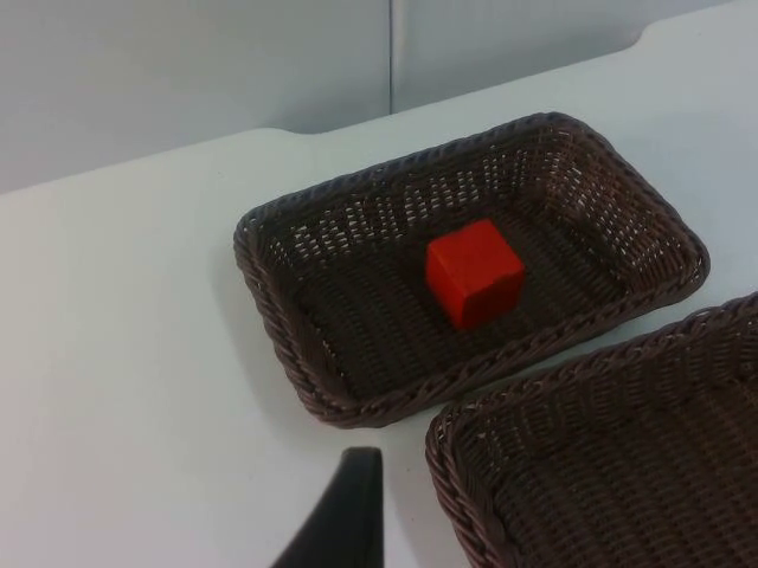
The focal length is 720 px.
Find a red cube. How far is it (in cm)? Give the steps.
Location: (475, 272)
Opposite edges: (454, 232), (496, 316)
Span in pixels = √((496 − 454)² + (316 − 232)²) = 94 px
Physical span ≈ 6.7 cm
Distance from the camera = focal length × physical span / span in pixels = 720 × 6.7 / 94 = 51.3 cm
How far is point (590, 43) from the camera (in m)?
0.77
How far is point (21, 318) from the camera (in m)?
0.55
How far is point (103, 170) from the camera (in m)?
0.64
